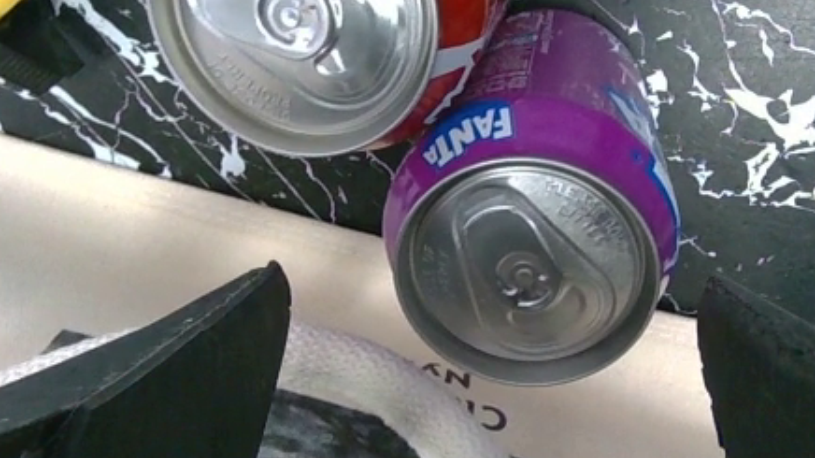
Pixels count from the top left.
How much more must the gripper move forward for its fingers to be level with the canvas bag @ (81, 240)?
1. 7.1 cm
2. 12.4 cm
1
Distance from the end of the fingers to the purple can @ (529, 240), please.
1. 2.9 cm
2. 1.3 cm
2
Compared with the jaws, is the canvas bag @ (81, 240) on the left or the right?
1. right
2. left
2
